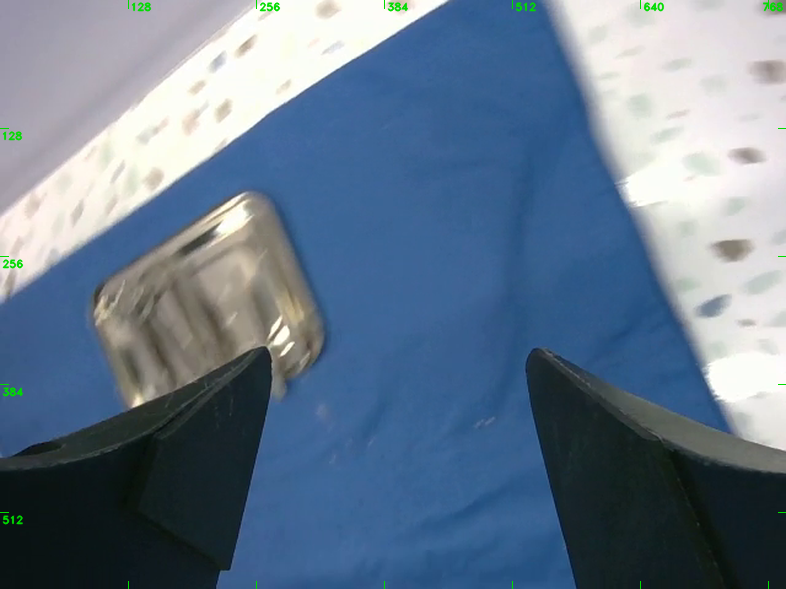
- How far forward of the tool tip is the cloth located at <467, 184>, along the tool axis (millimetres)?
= 209
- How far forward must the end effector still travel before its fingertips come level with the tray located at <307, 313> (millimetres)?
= 172
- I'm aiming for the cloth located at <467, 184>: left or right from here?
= right
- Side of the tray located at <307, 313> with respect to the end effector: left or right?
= left
